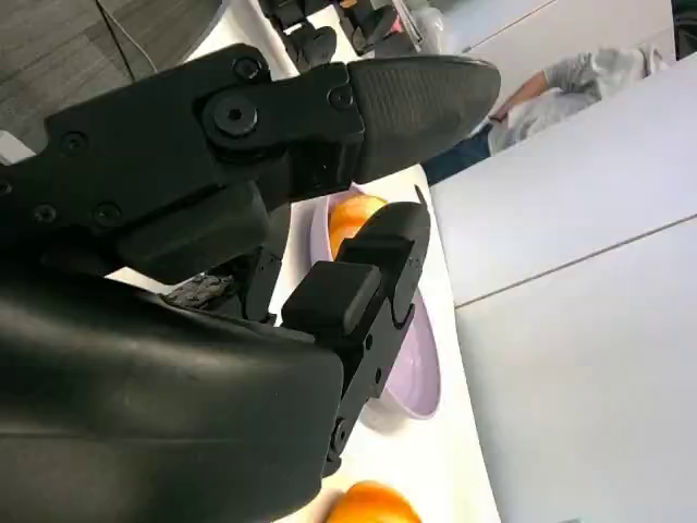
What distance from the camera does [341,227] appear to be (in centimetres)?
32.1

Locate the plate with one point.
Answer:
(419, 360)
